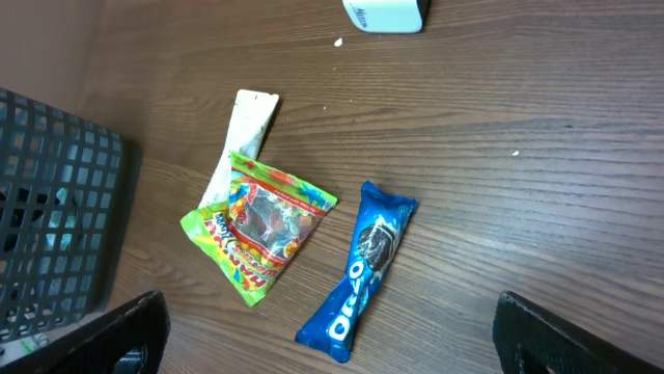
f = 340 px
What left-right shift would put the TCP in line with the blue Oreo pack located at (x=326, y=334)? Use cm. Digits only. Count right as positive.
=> -0.4
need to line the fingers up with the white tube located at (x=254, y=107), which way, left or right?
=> left
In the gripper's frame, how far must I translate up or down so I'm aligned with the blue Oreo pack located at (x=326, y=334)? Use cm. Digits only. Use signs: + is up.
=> -20.4
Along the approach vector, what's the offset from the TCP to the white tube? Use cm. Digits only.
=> 40.9
